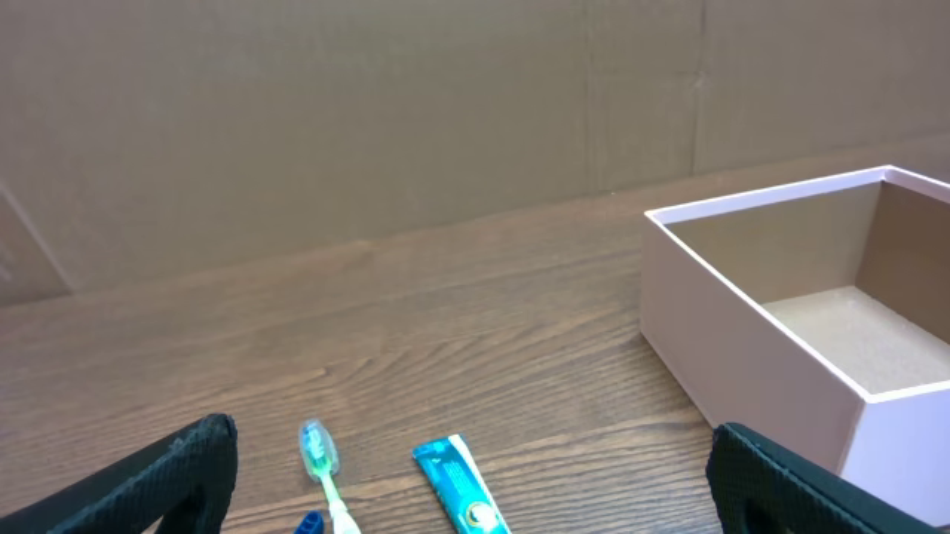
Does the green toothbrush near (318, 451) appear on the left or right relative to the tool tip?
The answer is left.
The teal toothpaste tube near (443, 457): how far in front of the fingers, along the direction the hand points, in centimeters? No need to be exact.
Close to 14 centimeters.
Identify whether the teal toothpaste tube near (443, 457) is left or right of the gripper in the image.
I'd say left.
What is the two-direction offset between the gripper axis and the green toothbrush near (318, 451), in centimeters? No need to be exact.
The gripper should go 10 centimeters left and 16 centimeters down.
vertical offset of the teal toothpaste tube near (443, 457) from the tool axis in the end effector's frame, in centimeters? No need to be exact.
Move 16 centimeters down.
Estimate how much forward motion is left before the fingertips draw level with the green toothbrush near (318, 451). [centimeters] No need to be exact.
Still 15 centimeters.
